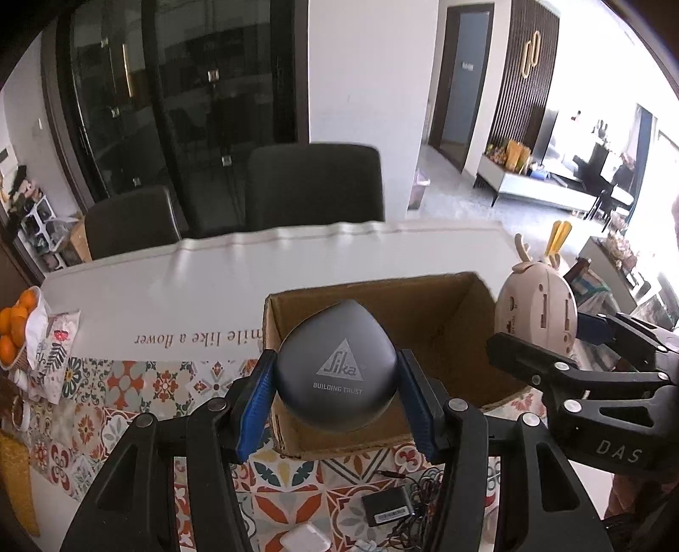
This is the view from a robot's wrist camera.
Input: Estimate how far from the lens point (x=362, y=329) is. Answer in cm. Answer in a sentence.
Output: Point (x=362, y=329) has a depth from the camera of 10.7 centimeters.
Input: How far into the scene is point (x=464, y=131), counting from the camera, in cm? Answer in a sentence.
Output: The scene depth at point (x=464, y=131) is 266.3 centimeters.
Input: Let me know the depth of point (x=269, y=440). Answer in cm. Answer in a sentence.
Output: The camera is separated from point (x=269, y=440) by 28.6 centimeters.
